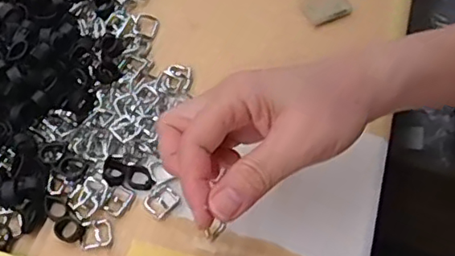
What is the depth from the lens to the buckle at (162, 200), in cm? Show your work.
Opposite edges: (148, 213), (174, 189)
Real span parallel to the image plane ≈ 2.4 cm
Apparent span = √((174 − 148)² + (213 − 189)²) = 35 px
Focal length ≈ 570 px
Distance = focal length × real span / apparent span = 570 × 2.4 / 35 = 39.1 cm
